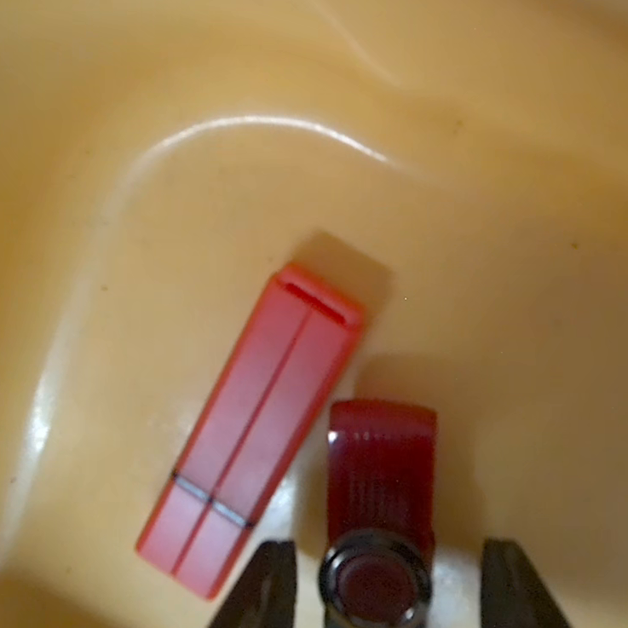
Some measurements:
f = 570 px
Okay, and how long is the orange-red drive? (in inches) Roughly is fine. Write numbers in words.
two inches
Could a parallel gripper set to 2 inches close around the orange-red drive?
yes
